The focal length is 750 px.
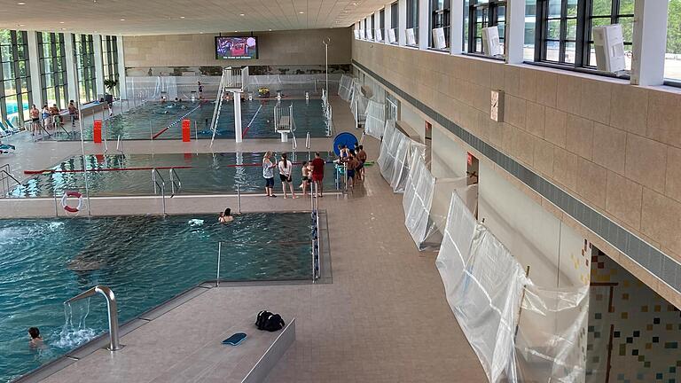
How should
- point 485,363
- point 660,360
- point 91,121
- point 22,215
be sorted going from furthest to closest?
point 91,121
point 22,215
point 485,363
point 660,360

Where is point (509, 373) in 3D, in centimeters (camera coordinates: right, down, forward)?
(191, 206, 847)

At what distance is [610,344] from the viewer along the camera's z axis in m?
7.82

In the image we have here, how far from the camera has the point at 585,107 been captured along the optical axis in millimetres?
7414

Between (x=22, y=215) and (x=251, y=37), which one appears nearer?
(x=22, y=215)

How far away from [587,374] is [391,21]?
24.2 meters

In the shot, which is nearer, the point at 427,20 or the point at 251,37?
the point at 427,20

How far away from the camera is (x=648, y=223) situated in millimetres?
5855

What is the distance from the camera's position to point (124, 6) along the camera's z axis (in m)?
20.0

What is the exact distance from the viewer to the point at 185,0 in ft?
61.3

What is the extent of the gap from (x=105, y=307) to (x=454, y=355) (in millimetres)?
5780

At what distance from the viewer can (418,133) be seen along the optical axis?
22.6 m

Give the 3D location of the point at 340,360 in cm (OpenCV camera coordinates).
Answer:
(1, 224, 991)

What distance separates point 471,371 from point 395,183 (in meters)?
11.9

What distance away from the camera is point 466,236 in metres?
11.5

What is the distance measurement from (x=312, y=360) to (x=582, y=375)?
3645 mm

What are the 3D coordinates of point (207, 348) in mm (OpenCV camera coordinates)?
(-1718, 2040, 9695)

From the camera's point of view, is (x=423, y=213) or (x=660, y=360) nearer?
(x=660, y=360)

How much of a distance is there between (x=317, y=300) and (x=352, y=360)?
99.2 inches

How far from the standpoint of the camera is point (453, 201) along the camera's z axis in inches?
495

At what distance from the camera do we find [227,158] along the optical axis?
26438 mm

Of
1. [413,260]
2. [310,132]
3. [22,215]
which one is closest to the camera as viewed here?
[413,260]

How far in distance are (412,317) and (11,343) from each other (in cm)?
597
